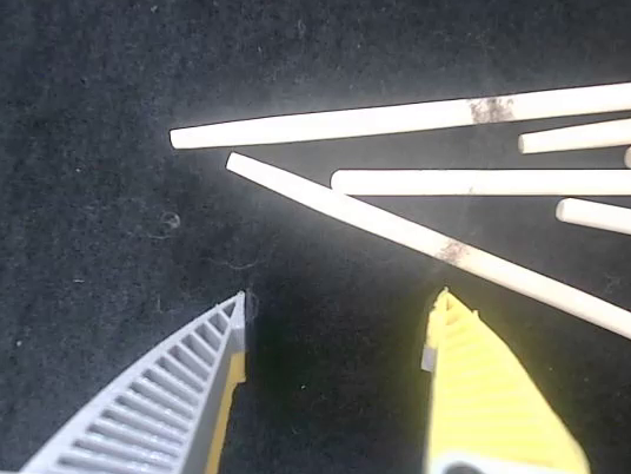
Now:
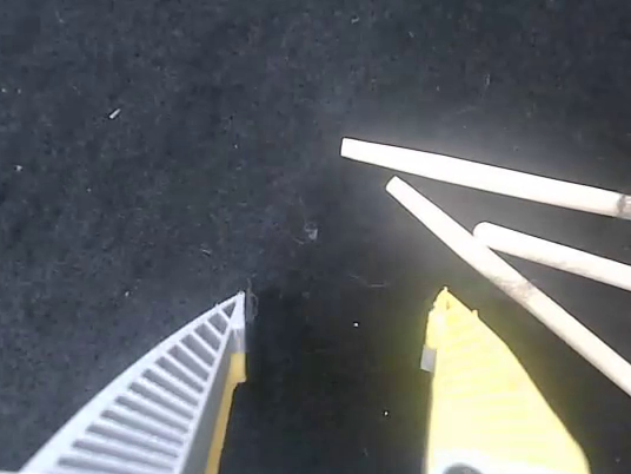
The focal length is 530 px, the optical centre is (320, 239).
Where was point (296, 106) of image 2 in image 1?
[123, 112]
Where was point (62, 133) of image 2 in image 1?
out of view
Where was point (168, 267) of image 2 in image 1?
[49, 305]
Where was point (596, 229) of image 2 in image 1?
[461, 143]
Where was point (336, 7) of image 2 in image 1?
[132, 1]
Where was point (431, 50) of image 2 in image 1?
[239, 13]
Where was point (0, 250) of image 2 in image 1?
out of view
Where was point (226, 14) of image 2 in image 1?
[30, 44]
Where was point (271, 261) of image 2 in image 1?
[145, 271]
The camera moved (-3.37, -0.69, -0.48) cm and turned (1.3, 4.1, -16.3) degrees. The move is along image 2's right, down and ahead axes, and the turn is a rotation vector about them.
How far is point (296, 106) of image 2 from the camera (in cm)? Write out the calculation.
Match in image 1: (123, 112)
Lens distortion: small
Without the rotation = (123, 112) rotated by (-1.3, -4.1, 16.3) degrees = (124, 65)
Disparity in x = 124 − 296 = -172 px
Pixels from centre = 124 − 320 = -196 px
Depth = (focal length × move right − pixels from centre × move ahead) ÷ disparity = (530 × (-3.37) − (-196) × (-0.48)) ÷ (-172) = (-1786.1 − 94.08) ÷ (-172) = -1880.18 ÷ (-172) = 10.9 cm
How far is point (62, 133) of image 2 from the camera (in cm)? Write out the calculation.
Match in image 1: out of view, so can't triangulate
Estimated depth ≈ 10.9 cm
